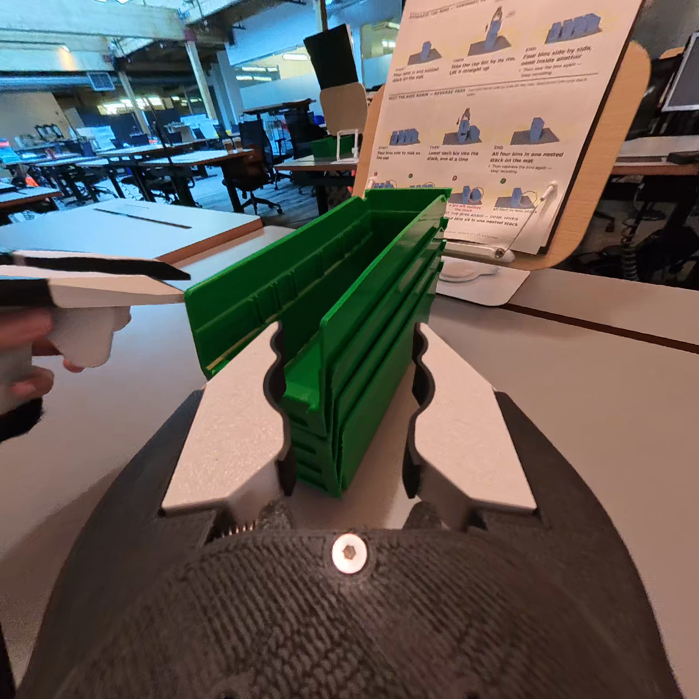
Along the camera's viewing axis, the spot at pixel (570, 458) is 10.4 inches out.
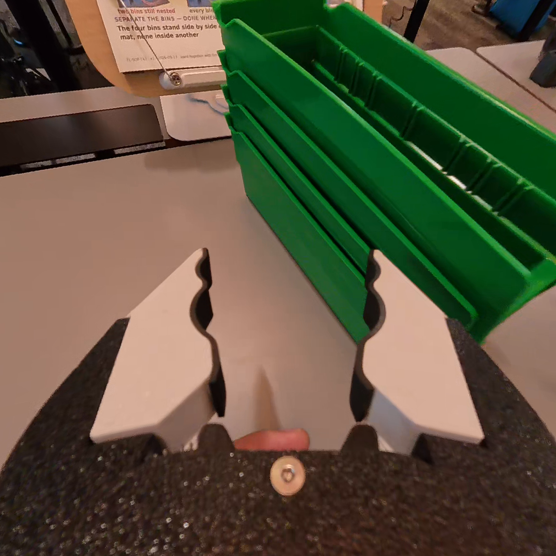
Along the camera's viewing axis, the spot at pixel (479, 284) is 4.9 inches out.
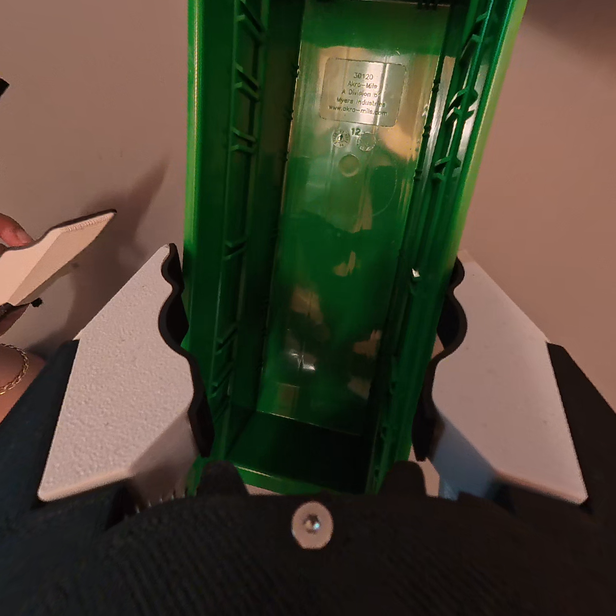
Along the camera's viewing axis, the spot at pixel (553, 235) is 10.9 inches out.
